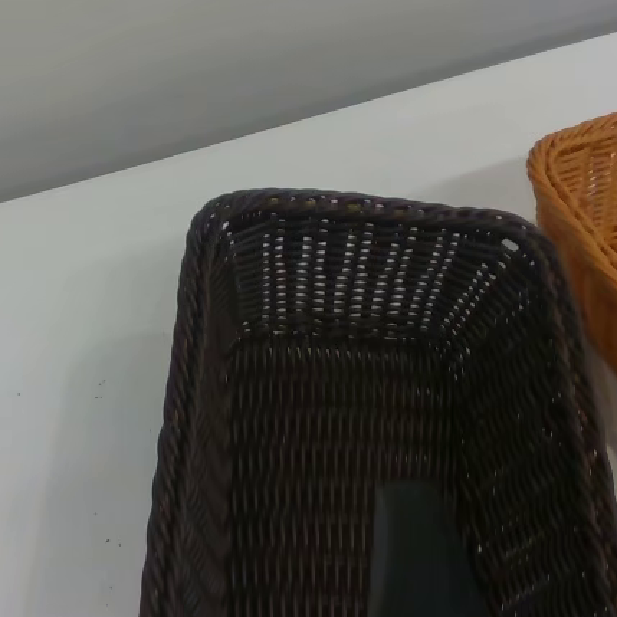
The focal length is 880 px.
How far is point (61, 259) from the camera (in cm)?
58.2
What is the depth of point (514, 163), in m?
0.651
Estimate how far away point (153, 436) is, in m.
0.505
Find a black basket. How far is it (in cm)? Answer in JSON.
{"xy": [317, 426], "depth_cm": 50.6}
